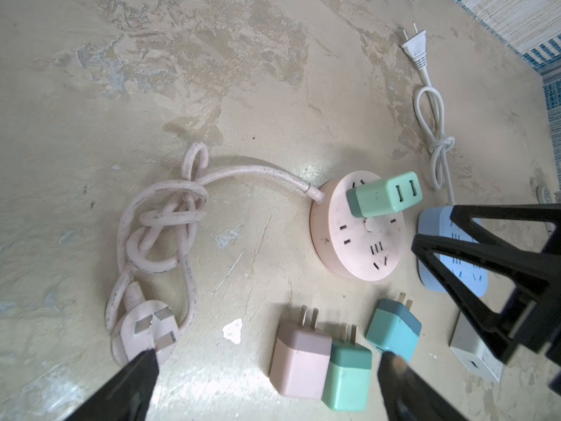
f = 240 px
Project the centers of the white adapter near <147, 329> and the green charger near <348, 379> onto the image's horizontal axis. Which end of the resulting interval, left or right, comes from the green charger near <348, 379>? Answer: Right.
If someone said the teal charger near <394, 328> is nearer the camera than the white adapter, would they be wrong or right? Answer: Wrong.
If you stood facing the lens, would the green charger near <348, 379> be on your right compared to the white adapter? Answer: No.
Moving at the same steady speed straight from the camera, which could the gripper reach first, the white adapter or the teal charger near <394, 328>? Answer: The white adapter.
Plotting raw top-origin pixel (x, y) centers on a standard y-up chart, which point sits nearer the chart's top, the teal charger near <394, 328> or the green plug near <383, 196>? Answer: The teal charger.
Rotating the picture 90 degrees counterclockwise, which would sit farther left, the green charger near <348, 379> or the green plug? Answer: The green plug.
